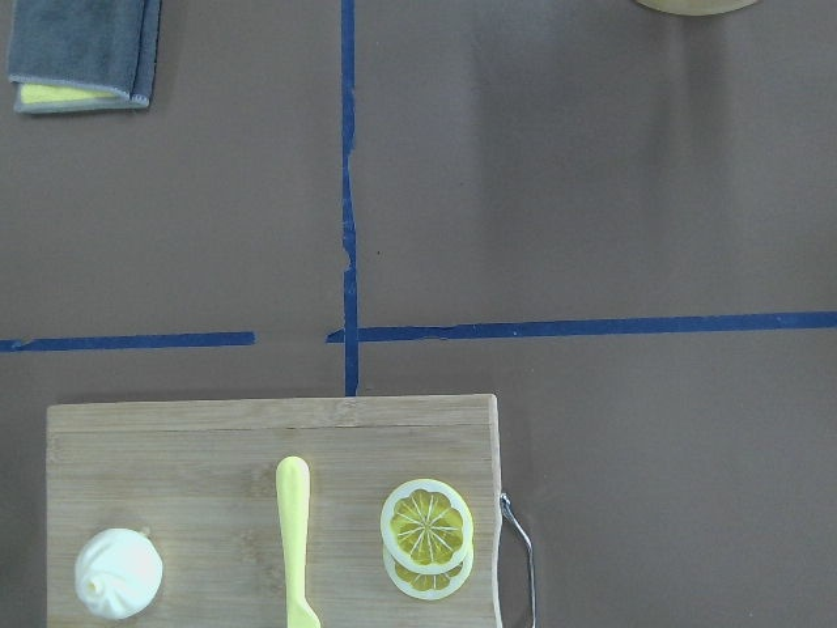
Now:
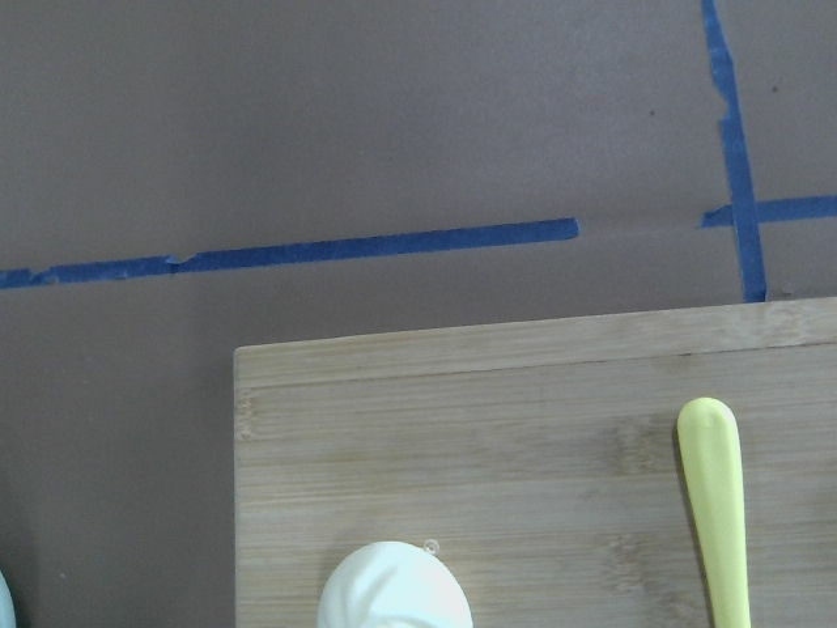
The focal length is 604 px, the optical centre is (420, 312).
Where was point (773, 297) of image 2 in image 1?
[358, 392]
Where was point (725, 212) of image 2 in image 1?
[339, 334]
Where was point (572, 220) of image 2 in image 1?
[251, 333]
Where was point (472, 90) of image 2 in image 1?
[199, 241]
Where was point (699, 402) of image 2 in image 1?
[287, 459]
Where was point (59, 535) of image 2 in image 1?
out of view
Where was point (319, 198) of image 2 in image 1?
[106, 308]
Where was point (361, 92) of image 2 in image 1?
[133, 237]
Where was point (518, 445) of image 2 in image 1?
[197, 476]
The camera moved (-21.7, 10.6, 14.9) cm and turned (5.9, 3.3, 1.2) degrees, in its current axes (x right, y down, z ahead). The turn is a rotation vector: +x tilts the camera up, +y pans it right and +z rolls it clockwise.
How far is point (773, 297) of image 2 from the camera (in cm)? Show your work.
Match in image 1: (358, 392)
Lens distortion: small
With the camera's turn undone = (358, 392) rotated by (-5.9, -3.3, -1.2) degrees = (323, 459)
Parallax in x = 323 - 773 = -450 px
Pixels from centre = 323 - 420 = -97 px
Depth = (focal length * move right - pixels from centre * move ahead) / parallax = (604 * (-21.7) - (-97) * 14.9) / (-450) = (-13106.8 - (-1445.3)) / (-450) = -11661.5 / (-450) = 25.9 cm
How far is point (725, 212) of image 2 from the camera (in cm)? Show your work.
Match in image 1: (339, 334)
Lens distortion: small
With the camera's turn undone = (339, 334) rotated by (-5.9, -3.3, -1.2) degrees = (303, 399)
Parallax in x = 303 - 725 = -422 px
Pixels from centre = 303 - 420 = -117 px
Depth = (focal length * move right - pixels from centre * move ahead) / parallax = (604 * (-21.7) - (-117) * 14.9) / (-422) = (-13106.8 - (-1743.3)) / (-422) = -11363.5 / (-422) = 26.9 cm
